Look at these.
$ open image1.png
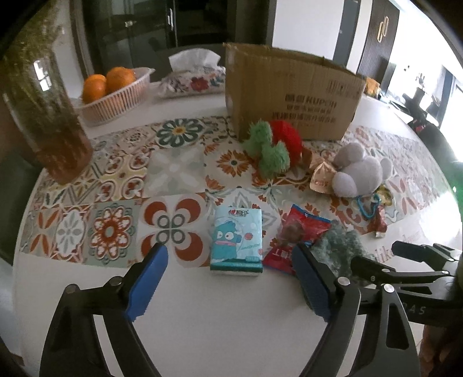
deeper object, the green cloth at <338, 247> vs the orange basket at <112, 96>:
the orange basket
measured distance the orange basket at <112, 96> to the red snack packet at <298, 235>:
46.8 centimeters
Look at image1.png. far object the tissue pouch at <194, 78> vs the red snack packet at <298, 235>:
the tissue pouch
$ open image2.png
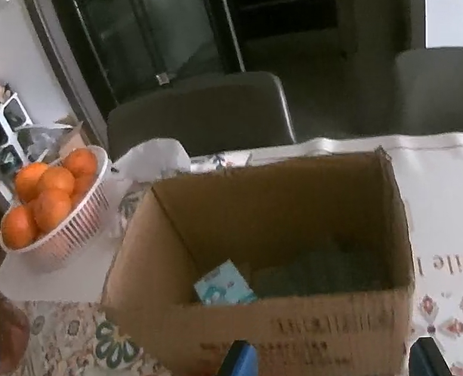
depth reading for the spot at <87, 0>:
143.4 centimeters
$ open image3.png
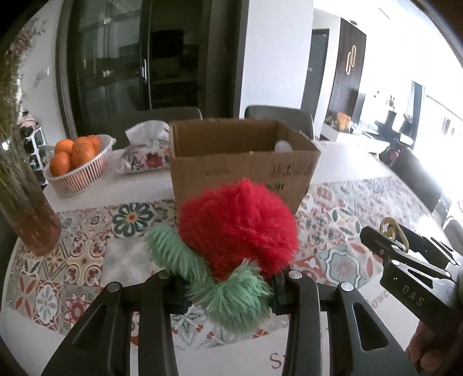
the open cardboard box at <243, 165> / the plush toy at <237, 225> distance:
16.8 centimeters
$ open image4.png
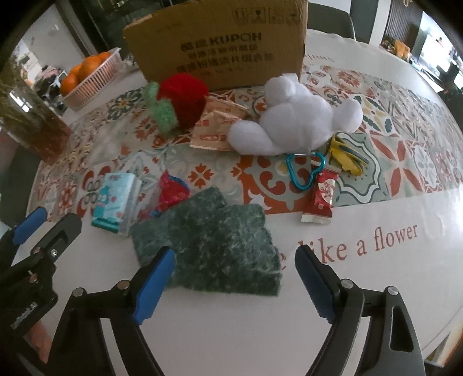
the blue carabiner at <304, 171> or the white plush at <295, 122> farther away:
the blue carabiner
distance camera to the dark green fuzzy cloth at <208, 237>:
14.0 centimeters
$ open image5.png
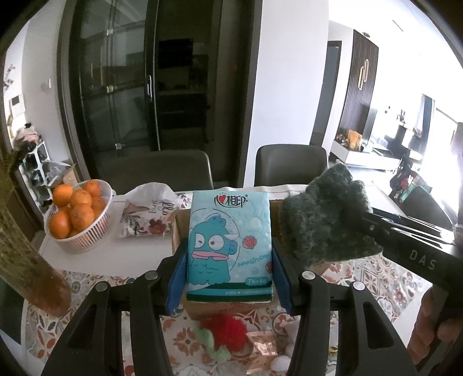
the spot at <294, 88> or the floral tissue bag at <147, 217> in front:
the floral tissue bag at <147, 217>
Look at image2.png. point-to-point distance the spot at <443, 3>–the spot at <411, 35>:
17.5 centimeters
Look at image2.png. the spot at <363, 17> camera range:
135.6 centimeters
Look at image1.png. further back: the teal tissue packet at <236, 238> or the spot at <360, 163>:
the spot at <360, 163>
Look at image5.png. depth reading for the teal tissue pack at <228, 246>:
10.1 centimeters
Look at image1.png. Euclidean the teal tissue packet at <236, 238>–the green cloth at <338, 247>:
11.7 centimeters
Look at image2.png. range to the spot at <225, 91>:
62.1 centimeters
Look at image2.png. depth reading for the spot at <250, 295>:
35.6 centimeters
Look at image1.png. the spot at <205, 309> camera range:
16.0 centimeters
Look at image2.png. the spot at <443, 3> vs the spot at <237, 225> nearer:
the spot at <237, 225>
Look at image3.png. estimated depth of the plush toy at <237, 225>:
7.5 centimeters
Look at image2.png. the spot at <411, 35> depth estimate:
114.7 centimeters
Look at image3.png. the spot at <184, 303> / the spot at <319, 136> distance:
317.5 centimeters
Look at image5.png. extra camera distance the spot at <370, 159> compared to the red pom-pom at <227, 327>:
199.4 centimeters
